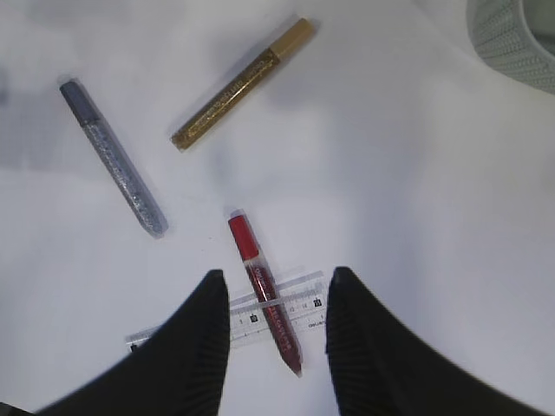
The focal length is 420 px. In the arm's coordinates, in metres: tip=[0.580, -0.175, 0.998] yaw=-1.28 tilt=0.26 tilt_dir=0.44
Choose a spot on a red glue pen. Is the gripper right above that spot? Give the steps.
Red glue pen: at (255, 263)
Going straight down, the gripper lands at: (280, 178)
Offset right in the picture ≈ -0.019 m
Offset up in the picture ≈ -0.063 m
Picture right, in the arm's axes = (cos(yaw), sin(yaw)) = (cos(-1.28), sin(-1.28)) = (0.287, -0.958)
Picture up, in the arm's axes = (-sin(yaw), cos(yaw)) = (0.958, 0.287)
Move = offset right × picture right + offset up × picture up = -0.019 × (0.287, -0.958) + (-0.063) × (0.958, 0.287) = (-0.066, 0.000) m
Goal = tip + move = (0.580, -0.175) + (-0.066, 0.000) = (0.514, -0.175) m
Length of the move = √((-0.066)² + 0.000²) = 0.066 m
Lined up (within 0.02 m)? 0.066 ≥ 0.02, so no
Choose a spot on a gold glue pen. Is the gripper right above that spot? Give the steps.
Gold glue pen: at (301, 30)
Going straight down, the gripper lands at: (280, 178)
Offset right in the picture ≈ 0.014 m
Offset up in the picture ≈ 0.106 m
Picture right, in the arm's axes = (cos(yaw), sin(yaw)) = (cos(-1.28), sin(-1.28)) = (0.287, -0.958)
Picture up, in the arm's axes = (-sin(yaw), cos(yaw)) = (0.958, 0.287)
Move = offset right × picture right + offset up × picture up = 0.014 × (0.287, -0.958) + 0.106 × (0.958, 0.287) = (0.106, 0.017) m
Goal = tip + move = (0.580, -0.175) + (0.106, 0.017) = (0.686, -0.158) m
Length of the move = √(0.106² + 0.017²) = 0.107 m
Lined up (within 0.02 m)? 0.107 ≥ 0.02, so no
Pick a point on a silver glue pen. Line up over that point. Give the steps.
Silver glue pen: at (135, 192)
Going straight down, the gripper lands at: (280, 178)
Offset right in the picture ≈ -0.109 m
Offset up in the picture ≈ -0.010 m
Picture right, in the arm's axes = (cos(yaw), sin(yaw)) = (cos(-1.28), sin(-1.28)) = (0.287, -0.958)
Picture up, in the arm's axes = (-sin(yaw), cos(yaw)) = (0.958, 0.287)
Move = offset right × picture right + offset up × picture up = -0.109 × (0.287, -0.958) + (-0.010) × (0.958, 0.287) = (-0.041, 0.102) m
Goal = tip + move = (0.580, -0.175) + (-0.041, 0.102) = (0.539, -0.073) m
Length of the move = √((-0.041)² + 0.102²) = 0.110 m
Lined up before the move (within 0.02 m)? 0.110 ≥ 0.02, so no
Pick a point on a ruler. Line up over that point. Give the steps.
Ruler: at (303, 295)
Going straight down, the gripper lands at: (280, 178)
Offset right in the picture ≈ 0.017 m
Offset up in the picture ≈ -0.085 m
Picture right, in the arm's axes = (cos(yaw), sin(yaw)) = (cos(-1.28), sin(-1.28)) = (0.287, -0.958)
Picture up, in the arm's axes = (-sin(yaw), cos(yaw)) = (0.958, 0.287)
Move = offset right × picture right + offset up × picture up = 0.017 × (0.287, -0.958) + (-0.085) × (0.958, 0.287) = (-0.077, -0.041) m
Goal = tip + move = (0.580, -0.175) + (-0.077, -0.041) = (0.503, -0.216) m
Length of the move = √((-0.077)² + (-0.041)²) = 0.087 m
Lined up before the move (within 0.02 m)? 0.087 ≥ 0.02, so no
